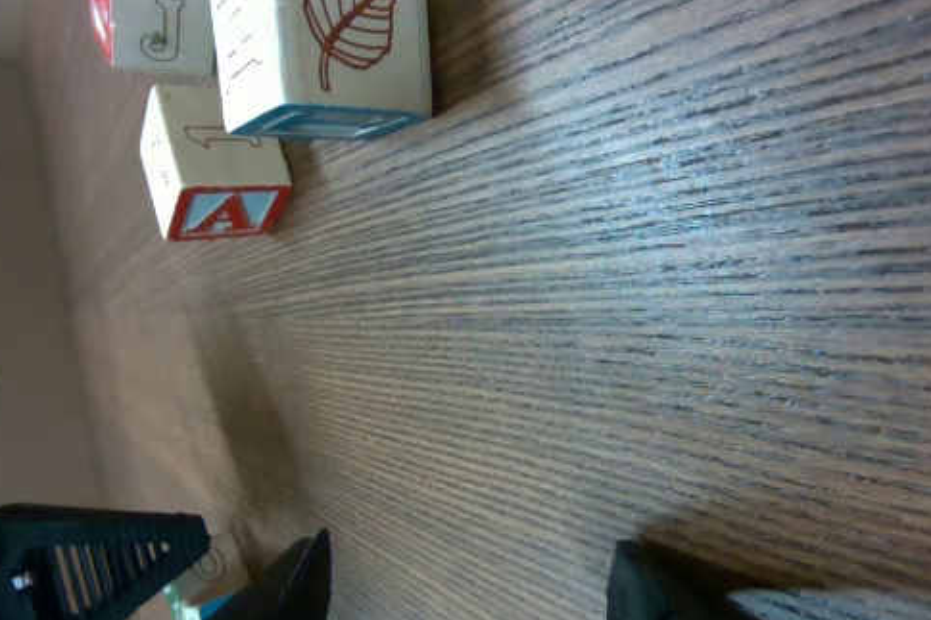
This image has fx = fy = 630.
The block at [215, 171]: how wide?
roughly 3.7 centimeters
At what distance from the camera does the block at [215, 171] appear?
roughly 15.7 centimeters
